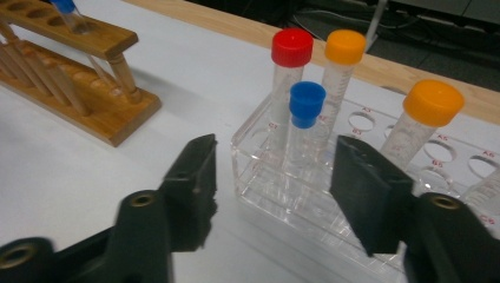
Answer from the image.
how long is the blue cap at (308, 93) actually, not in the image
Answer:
0.9 in.
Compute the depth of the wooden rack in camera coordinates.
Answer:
10.2 in.
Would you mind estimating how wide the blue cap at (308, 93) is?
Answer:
0.6 in.
